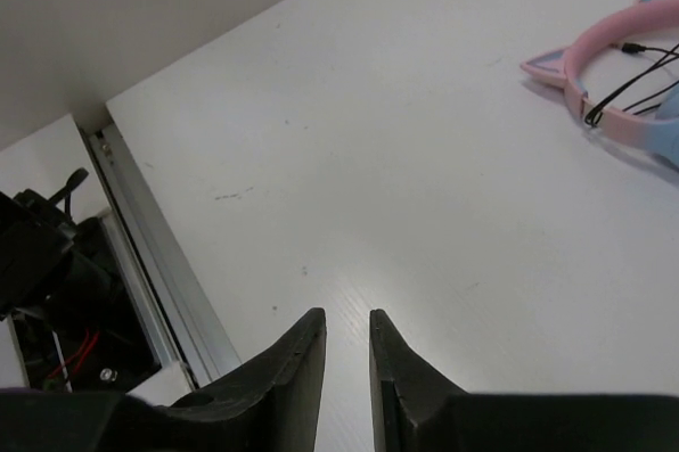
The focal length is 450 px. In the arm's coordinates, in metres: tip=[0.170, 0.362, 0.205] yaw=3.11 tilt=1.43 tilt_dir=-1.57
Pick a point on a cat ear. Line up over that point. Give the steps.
Cat ear: pixel (547, 66)
Spot straight below the gripper: (412, 431)
Gap right in the image ≈ 0.147 m
Gap up in the image ≈ 0.317 m
Image right, in the arm's axes = (cos(yaw), sin(yaw)) = (cos(3.11), sin(3.11)) = (-1.000, 0.032)
Image up, in the arm's axes = (-sin(yaw), cos(yaw)) = (-0.032, -1.000)
Move = gap right × image right + gap up × image up = 0.147 × (-1.000, 0.032) + 0.317 × (-0.032, -1.000) = (-0.157, -0.312) m
New position = tip + move = (0.170, 0.362) + (-0.157, -0.312) = (0.013, 0.050) m
Distance to move = √((-0.157)² + (-0.312)²) = 0.349 m
Already lined up (within 0.02 m)? 0.349 ≥ 0.02, so no
